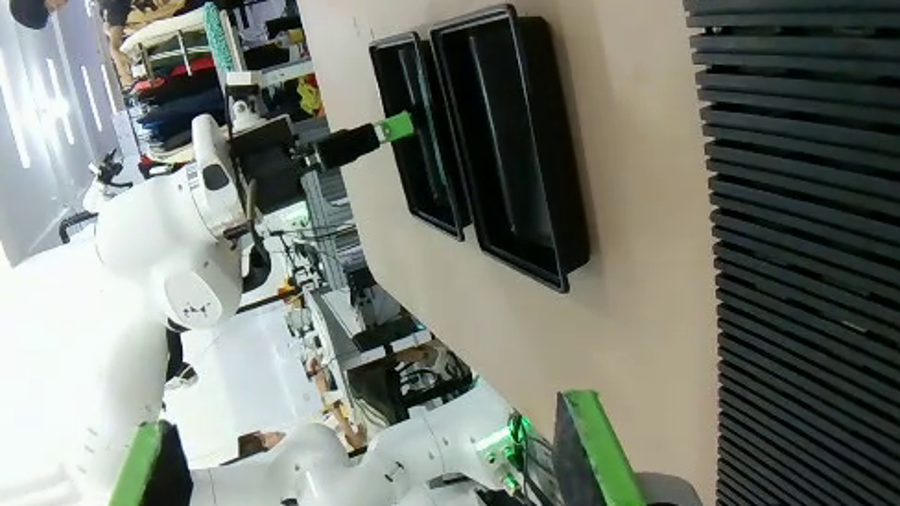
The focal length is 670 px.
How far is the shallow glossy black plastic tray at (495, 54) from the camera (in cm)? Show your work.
True size ≈ 19.3 cm
Edges: (484, 11), (549, 286)
Apparent size = √((549 − 484)² + (286 − 11)²) = 283 px
Depth = focal length × true size / apparent size = 670 × 19.3 / 283 = 45.7 cm
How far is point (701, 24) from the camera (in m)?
0.251
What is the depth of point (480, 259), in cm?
64.5
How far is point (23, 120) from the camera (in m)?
4.575
